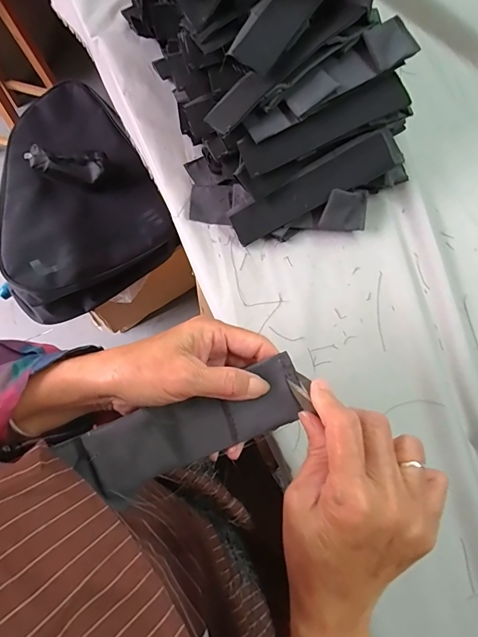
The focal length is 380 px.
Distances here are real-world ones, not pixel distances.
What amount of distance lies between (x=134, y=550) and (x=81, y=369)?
0.379 feet

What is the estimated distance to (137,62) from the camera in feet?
1.683

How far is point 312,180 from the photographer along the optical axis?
1.345 ft

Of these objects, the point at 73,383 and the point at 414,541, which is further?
the point at 73,383

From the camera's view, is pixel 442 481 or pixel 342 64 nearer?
pixel 442 481

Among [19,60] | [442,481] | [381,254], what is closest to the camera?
[442,481]

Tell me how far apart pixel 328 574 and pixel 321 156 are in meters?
0.378

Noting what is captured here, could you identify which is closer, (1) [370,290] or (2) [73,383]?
(2) [73,383]

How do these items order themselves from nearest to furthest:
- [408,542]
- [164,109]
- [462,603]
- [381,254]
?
[408,542]
[462,603]
[381,254]
[164,109]

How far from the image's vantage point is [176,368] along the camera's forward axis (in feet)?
0.769

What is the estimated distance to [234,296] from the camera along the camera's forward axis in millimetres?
404

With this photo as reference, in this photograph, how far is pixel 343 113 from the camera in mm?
390

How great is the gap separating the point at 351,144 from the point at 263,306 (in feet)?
0.661

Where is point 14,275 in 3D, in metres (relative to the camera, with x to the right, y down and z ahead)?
(-0.431, -0.083, 0.723)

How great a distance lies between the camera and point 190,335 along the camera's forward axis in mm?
252

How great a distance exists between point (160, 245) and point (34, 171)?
0.998 ft

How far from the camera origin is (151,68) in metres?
0.509

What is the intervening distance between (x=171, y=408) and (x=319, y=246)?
0.265 metres

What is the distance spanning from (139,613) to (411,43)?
54.1 cm

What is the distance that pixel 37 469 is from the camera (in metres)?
0.220

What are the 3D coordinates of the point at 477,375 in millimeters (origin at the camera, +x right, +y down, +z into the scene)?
(241, 57, 383)

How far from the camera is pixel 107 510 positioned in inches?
9.28

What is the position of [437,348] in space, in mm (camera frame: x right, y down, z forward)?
(206, 31, 393)
